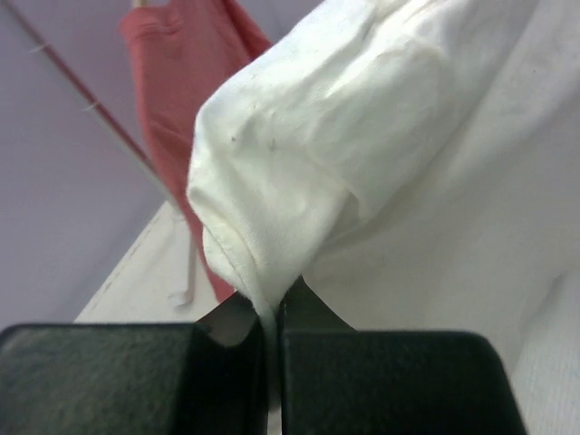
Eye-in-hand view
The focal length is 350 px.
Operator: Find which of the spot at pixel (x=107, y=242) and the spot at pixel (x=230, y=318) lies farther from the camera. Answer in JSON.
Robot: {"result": "spot at pixel (x=107, y=242)"}
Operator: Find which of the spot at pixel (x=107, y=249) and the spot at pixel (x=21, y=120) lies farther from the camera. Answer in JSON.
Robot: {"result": "spot at pixel (x=107, y=249)"}
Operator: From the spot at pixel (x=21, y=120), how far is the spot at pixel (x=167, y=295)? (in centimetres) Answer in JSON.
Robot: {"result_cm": 32.9}
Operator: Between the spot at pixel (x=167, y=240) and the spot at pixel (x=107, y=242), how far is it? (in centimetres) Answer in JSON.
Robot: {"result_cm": 11.7}
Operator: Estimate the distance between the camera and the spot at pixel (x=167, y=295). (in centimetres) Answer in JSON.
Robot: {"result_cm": 57.1}
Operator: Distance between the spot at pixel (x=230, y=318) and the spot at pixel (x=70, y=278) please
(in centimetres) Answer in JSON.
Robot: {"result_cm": 65.5}
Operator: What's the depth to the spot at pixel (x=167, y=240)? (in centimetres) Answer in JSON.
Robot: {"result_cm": 64.0}
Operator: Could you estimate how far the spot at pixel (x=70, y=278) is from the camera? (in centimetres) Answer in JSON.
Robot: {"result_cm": 61.1}
